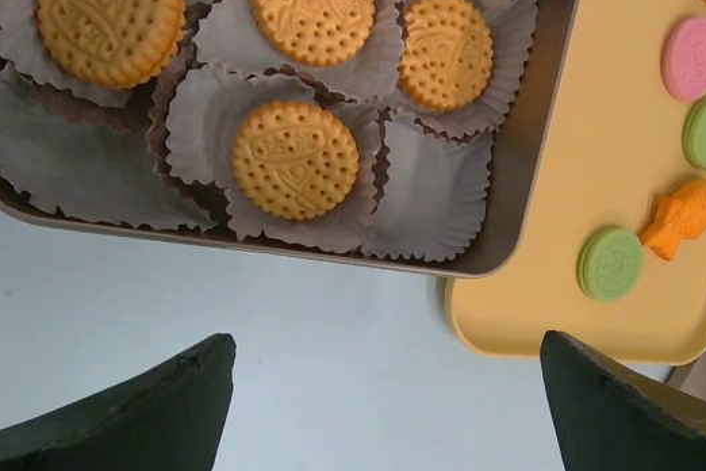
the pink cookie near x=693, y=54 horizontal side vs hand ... right
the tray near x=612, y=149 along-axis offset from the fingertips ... 6.4 inches
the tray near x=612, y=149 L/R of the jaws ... right
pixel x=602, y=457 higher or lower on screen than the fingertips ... lower
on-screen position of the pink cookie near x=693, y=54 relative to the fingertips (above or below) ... above
